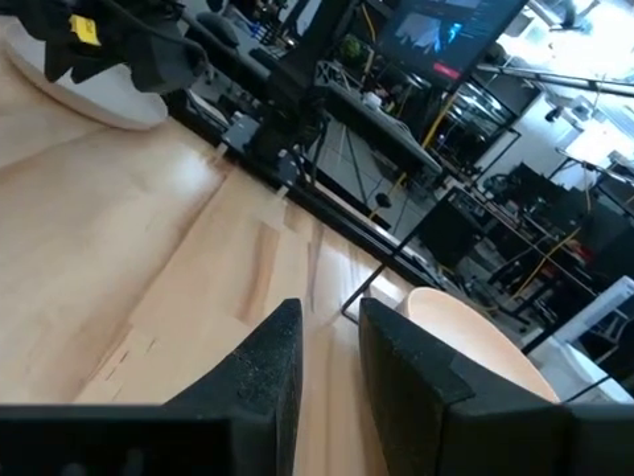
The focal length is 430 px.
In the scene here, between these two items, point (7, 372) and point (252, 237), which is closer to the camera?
point (7, 372)

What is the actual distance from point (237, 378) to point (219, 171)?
0.504 m

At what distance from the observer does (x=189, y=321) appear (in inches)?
12.01

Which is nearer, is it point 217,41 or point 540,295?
point 217,41

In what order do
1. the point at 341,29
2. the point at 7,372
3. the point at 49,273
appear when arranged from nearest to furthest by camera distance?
the point at 7,372 → the point at 49,273 → the point at 341,29

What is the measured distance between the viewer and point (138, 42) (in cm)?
34.6

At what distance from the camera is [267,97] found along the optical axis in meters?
0.616

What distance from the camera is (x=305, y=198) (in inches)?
24.86

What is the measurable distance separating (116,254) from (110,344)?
84 millimetres

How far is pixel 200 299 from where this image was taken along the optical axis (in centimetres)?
33.1

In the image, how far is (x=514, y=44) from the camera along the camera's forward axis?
458.1 cm

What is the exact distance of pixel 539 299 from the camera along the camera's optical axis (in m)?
3.923

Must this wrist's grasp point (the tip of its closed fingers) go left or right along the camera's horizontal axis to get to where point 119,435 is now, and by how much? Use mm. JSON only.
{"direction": "left", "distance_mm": 20}

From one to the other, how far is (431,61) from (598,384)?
6.462 feet

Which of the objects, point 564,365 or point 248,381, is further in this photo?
point 564,365

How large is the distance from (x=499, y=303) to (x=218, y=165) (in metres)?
3.805

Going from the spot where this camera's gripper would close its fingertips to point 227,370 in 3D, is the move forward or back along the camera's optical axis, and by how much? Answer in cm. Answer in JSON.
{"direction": "back", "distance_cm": 4.2}

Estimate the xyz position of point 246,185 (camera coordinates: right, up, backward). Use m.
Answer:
(-0.094, 0.069, -0.565)

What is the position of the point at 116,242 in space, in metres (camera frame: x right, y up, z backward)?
(-0.152, -0.004, -0.317)

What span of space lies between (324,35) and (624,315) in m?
4.244

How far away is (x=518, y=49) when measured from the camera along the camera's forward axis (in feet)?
15.002

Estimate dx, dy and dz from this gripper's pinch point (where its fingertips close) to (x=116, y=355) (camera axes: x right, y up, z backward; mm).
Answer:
(-122, -49, -135)

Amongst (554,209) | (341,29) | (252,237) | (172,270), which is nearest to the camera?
(172,270)

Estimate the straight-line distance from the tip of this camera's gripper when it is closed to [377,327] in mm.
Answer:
20

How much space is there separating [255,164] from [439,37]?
0.722m

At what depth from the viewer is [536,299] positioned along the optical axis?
3.934m

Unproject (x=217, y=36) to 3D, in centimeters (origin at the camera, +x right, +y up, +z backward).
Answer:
(-22.9, 46.1, -97.0)
